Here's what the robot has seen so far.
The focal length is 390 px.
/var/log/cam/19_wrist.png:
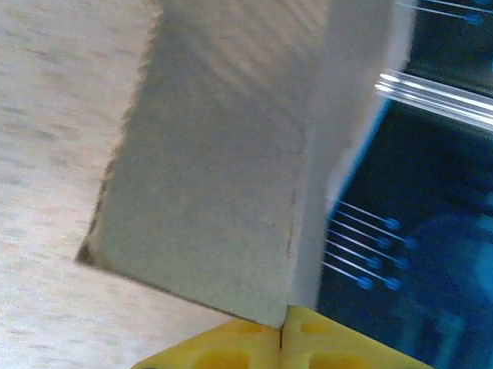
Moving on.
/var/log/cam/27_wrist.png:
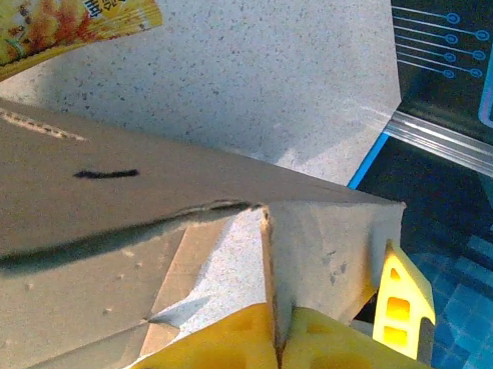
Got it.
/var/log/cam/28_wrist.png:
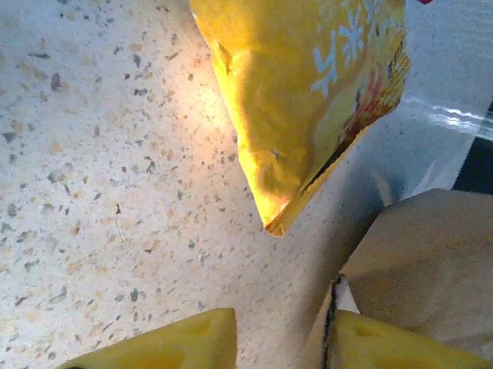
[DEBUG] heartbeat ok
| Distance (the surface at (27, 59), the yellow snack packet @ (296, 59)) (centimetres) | 6.3 |
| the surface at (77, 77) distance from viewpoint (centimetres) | 9.1 |
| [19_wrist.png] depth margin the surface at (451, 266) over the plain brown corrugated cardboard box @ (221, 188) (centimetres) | 50.9 |
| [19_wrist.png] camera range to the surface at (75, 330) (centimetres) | 19.0 |
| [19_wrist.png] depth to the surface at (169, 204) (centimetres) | 7.4 |
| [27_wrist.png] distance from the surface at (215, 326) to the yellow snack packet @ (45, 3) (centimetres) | 19.4 |
